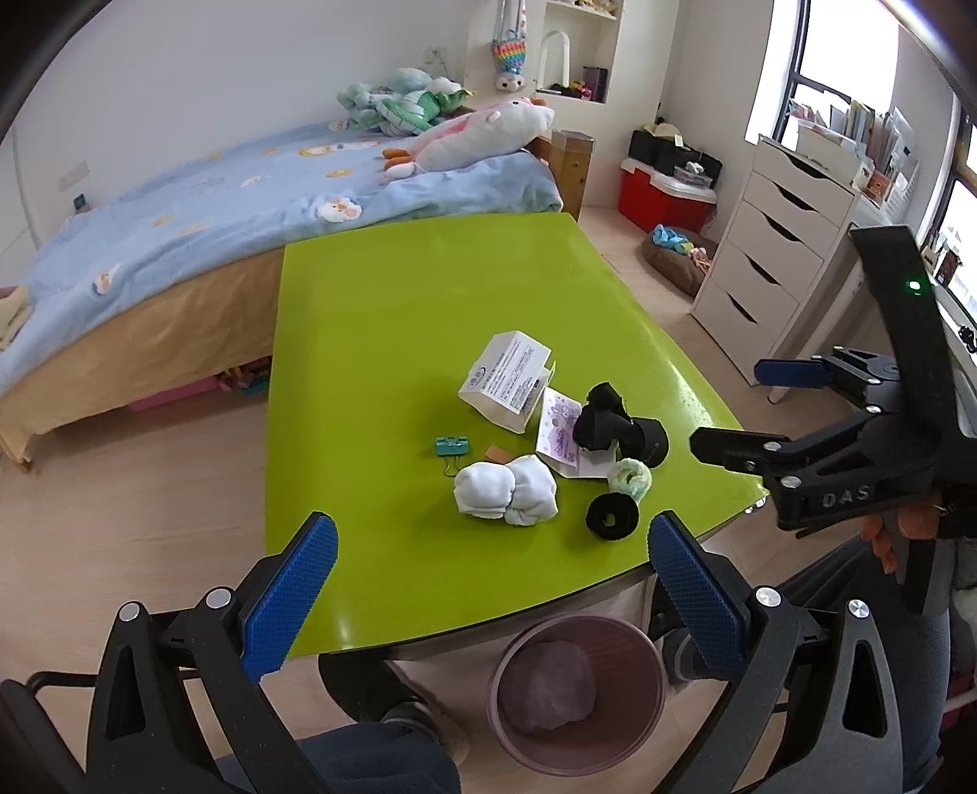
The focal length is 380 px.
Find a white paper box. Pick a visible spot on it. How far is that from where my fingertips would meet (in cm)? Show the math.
Where the fingertips would meet: pixel (492, 512), depth: about 13.1 cm
White paper box: pixel (504, 387), depth: about 28.6 cm
Forward = object depth - fingertip depth = 28.6 - 13.1 = 15.5 cm
Right of the fingertips: about 0.8 cm
Down from the fingertips: about -5.5 cm
Total distance = sqrt(forward^2 + right^2 + down^2) = sqrt(15.5^2 + 0.8^2 + (-5.5)^2) = 16.5 cm
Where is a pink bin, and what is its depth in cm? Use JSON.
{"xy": [626, 662], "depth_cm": 39.6}
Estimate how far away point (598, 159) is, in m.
1.470
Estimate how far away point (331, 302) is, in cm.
41.4
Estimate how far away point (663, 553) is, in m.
0.097
